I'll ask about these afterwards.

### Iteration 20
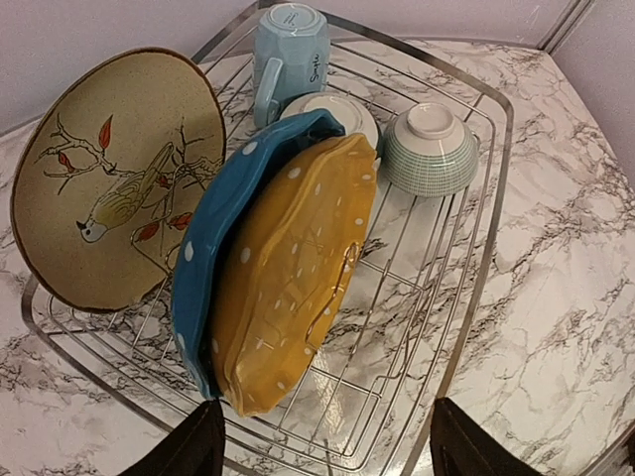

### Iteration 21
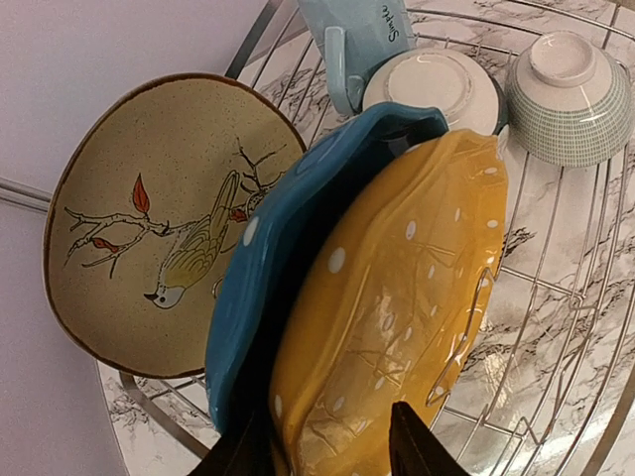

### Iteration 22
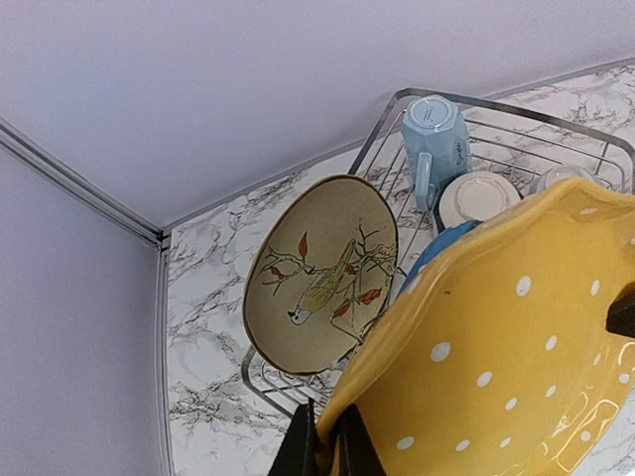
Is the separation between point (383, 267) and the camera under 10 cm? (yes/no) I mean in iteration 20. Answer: no
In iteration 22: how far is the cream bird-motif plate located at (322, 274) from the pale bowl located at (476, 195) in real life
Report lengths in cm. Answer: roughly 17.7 cm
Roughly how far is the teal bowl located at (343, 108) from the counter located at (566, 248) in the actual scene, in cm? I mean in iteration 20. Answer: That's roughly 35.3 cm.
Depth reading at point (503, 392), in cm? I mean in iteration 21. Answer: It's about 21.7 cm away.
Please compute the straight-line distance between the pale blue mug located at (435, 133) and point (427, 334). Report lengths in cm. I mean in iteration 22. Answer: Approximately 26.9 cm.
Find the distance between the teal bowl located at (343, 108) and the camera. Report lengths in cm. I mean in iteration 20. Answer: Close to 28.6 cm.
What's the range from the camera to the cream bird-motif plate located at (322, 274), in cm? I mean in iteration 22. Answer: That's 32.0 cm.
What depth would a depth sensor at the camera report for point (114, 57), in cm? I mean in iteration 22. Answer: It's roughly 33.0 cm from the lens.
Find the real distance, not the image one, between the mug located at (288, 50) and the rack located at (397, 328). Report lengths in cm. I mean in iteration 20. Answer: That's roughly 28.4 cm.
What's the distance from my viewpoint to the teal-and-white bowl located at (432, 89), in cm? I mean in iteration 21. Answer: The teal-and-white bowl located at (432, 89) sits about 18.6 cm away.
